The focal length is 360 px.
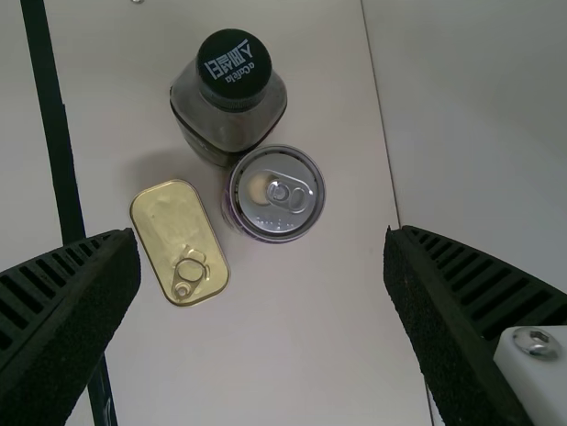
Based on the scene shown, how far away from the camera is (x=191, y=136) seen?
243 millimetres

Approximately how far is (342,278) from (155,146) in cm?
22.1

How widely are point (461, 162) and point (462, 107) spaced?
41 millimetres

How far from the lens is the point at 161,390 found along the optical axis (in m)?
0.326

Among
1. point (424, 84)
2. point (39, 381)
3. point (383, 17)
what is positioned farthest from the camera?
point (383, 17)

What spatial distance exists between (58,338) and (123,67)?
324 mm

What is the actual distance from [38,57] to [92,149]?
93mm

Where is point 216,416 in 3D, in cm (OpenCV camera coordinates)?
(-6.3, 18.9, 33.3)

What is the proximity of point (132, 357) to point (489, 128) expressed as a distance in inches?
13.50

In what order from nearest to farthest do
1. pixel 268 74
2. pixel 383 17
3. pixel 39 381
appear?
pixel 39 381 → pixel 268 74 → pixel 383 17

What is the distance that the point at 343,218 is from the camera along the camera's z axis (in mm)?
367

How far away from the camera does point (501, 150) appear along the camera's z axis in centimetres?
23.5

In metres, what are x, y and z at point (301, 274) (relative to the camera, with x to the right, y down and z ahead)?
(0.018, 0.060, 0.356)

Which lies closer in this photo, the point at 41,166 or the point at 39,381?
the point at 39,381

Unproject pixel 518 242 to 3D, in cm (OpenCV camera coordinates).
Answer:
(15.6, 2.0, 23.4)

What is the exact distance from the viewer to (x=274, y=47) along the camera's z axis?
1.182ft

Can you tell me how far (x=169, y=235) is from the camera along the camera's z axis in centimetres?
28.9

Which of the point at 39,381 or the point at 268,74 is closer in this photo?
the point at 39,381

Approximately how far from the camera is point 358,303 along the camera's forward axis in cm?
36.6

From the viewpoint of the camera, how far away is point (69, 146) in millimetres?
322

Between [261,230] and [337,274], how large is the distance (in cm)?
18.1

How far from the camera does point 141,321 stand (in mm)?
326
